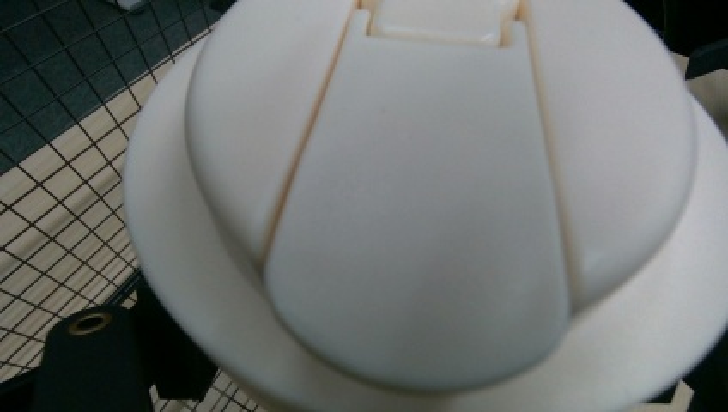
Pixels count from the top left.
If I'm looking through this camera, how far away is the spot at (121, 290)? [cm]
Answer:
22.1 cm.
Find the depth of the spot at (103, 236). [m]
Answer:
Depth: 0.247 m.
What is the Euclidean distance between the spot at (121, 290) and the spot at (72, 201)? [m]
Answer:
Roughly 0.087 m in a straight line.
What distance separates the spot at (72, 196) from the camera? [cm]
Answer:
Looks like 26.0 cm.
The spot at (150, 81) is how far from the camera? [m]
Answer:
0.322 m, roughly.
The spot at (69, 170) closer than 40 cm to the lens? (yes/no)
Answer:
Yes.
